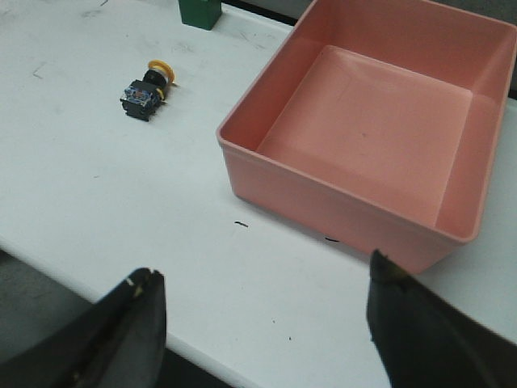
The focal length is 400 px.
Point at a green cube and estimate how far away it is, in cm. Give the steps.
Pixel: (202, 14)
Opposite edges: (181, 14), (220, 14)
Size in pixels = 220 - 181 = 39 px
True size ≈ 5.9 cm
Distance = focal length · true size / size in pixels = 400 · 5.9 / 39 = 60.5 cm
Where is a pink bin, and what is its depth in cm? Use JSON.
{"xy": [361, 137], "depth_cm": 49.8}
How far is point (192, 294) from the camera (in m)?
0.389
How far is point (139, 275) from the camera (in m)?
0.105
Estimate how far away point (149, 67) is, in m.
0.527
